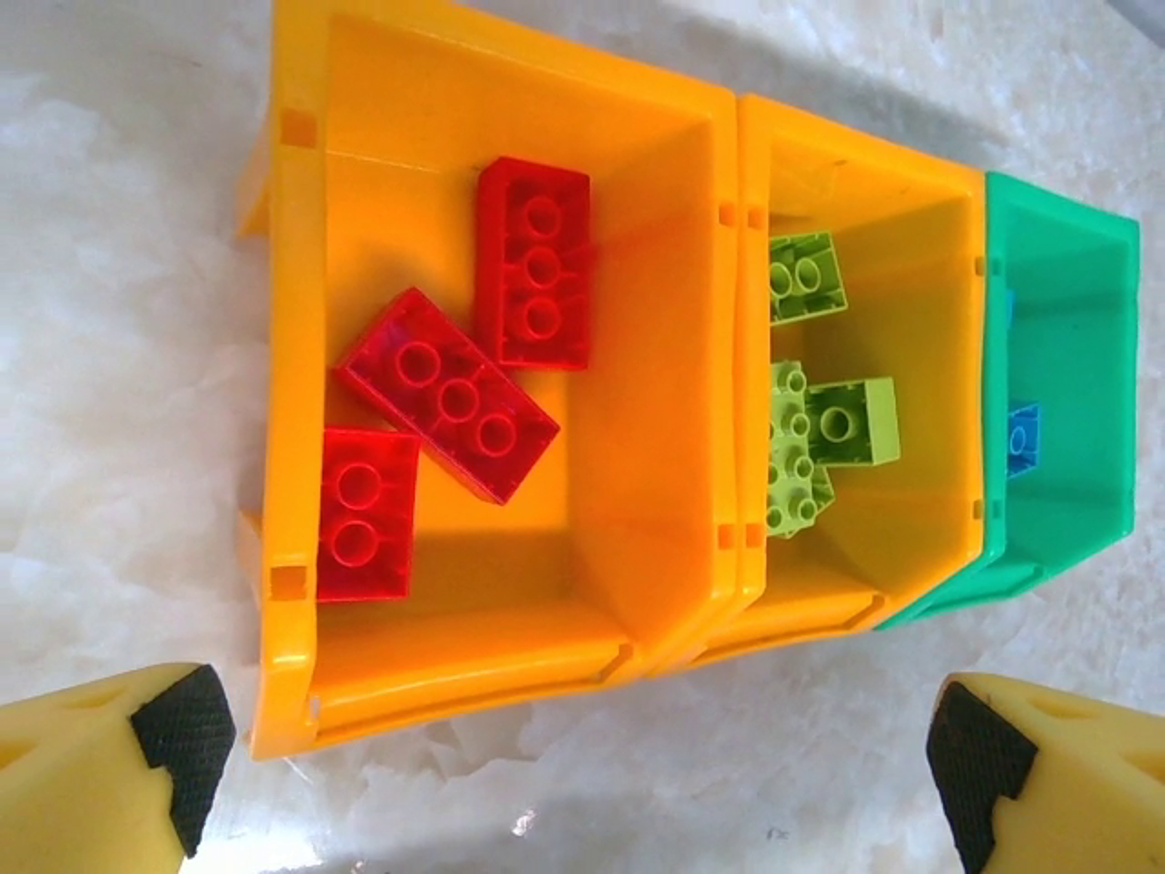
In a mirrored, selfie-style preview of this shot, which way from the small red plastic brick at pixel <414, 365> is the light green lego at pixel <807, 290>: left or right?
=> Left.
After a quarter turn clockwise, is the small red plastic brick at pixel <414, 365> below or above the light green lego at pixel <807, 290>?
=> Above.
